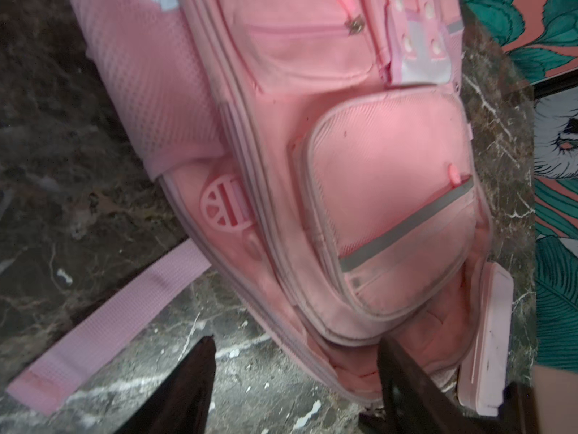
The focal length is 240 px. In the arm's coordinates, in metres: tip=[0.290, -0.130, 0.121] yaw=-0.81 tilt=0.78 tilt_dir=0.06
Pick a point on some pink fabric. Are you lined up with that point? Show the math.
Pink fabric: pixel (44, 384)
Where the gripper would land, going straight down: (215, 295)
Gap right in the image ≈ -0.090 m
Gap up in the image ≈ -0.035 m
Image right, in the arm's axes = (cos(yaw), sin(yaw)) = (cos(-0.81), sin(-0.81)) = (0.689, -0.724)
Image up, in the arm's axes = (-sin(yaw), cos(yaw)) = (0.724, 0.689)
Move = gap right × image right + gap up × image up = -0.090 × (0.689, -0.724) + (-0.035) × (0.724, 0.689) = (-0.087, 0.041) m
New position = tip + move = (0.290, -0.130) + (-0.087, 0.041) = (0.203, -0.089) m
Distance to move = √((-0.087)² + 0.041²) = 0.096 m
Lined up (within 0.02 m)? 0.096 ≥ 0.02, so no
